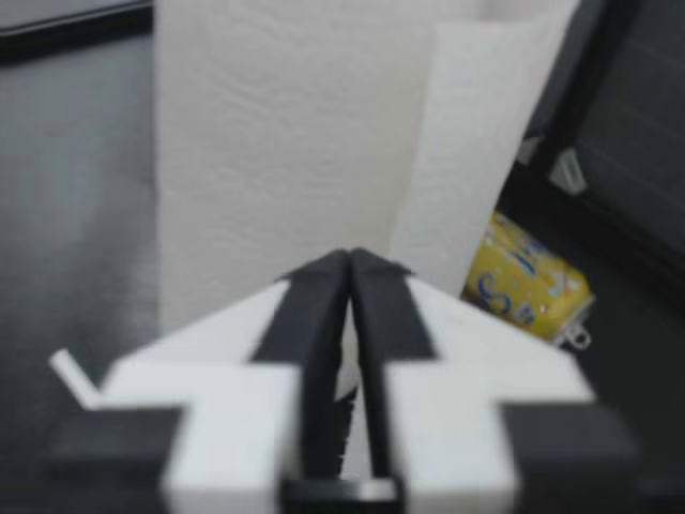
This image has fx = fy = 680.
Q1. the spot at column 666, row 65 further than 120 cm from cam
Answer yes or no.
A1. no

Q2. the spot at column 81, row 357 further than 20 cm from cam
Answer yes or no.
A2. yes

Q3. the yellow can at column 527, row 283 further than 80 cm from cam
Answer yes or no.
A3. no

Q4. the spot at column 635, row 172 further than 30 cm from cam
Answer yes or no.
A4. yes

